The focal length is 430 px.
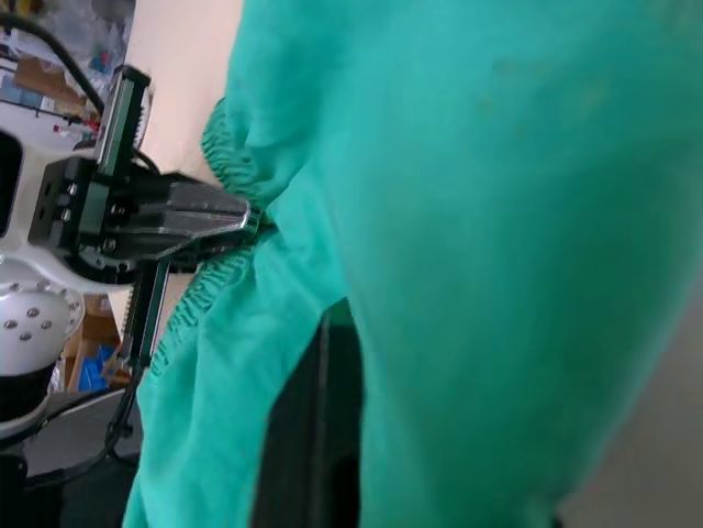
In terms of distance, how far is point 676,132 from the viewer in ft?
0.264

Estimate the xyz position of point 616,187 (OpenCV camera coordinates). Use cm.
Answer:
(5.3, -1.5, 8.6)

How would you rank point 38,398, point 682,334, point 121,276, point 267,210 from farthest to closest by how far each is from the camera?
point 38,398
point 121,276
point 267,210
point 682,334

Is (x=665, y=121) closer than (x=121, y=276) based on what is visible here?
Yes

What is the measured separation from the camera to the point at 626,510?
0.272 ft

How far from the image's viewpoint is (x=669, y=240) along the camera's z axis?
0.081 meters

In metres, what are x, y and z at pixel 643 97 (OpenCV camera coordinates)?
(0.058, -0.032, 0.084)

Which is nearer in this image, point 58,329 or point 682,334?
point 682,334

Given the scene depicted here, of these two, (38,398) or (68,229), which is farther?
(38,398)

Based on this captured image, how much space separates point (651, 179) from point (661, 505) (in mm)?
62

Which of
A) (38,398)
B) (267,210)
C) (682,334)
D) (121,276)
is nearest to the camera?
(682,334)

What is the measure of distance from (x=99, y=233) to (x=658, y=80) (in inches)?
7.59

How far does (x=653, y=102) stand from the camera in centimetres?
8.3

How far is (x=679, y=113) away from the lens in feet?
0.263

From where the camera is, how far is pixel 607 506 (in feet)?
0.278

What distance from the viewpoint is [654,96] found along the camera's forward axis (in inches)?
3.27

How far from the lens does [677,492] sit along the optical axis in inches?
3.11

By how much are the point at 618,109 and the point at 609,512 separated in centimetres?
8.0

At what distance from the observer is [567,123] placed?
0.093 metres

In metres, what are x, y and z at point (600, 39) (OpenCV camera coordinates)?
(0.052, -0.046, 0.089)

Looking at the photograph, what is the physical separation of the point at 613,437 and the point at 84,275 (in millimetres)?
212

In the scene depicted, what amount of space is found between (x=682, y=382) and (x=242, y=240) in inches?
4.69

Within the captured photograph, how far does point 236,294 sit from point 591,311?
9.5 centimetres
